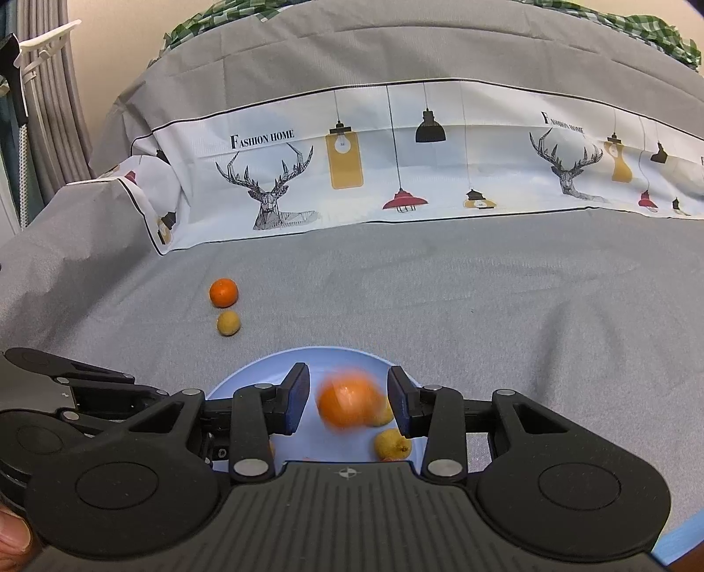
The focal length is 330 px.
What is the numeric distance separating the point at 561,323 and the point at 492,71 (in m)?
0.489

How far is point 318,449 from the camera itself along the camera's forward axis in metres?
0.236

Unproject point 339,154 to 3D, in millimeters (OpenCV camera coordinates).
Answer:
(-18, -268, 587)

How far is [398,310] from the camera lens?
0.359 metres

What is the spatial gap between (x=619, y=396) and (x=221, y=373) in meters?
0.390

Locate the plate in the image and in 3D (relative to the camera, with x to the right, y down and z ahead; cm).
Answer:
(264, 374), at (-7.7, 7.2, 28.6)

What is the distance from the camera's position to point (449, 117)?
0.526m

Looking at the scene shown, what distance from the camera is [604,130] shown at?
48.4 centimetres

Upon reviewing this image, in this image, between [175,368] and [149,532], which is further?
[175,368]

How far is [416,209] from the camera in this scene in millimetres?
553

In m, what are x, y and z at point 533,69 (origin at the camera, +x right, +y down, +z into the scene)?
(0.364, -0.446, 0.462)

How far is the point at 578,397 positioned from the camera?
0.229 m

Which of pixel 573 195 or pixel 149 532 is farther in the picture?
pixel 573 195

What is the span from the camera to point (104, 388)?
132 millimetres

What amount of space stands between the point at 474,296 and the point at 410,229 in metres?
0.178

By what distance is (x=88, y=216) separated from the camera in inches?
14.59

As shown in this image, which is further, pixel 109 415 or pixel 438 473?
pixel 109 415

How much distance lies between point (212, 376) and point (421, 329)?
219mm

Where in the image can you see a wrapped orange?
(348, 404)
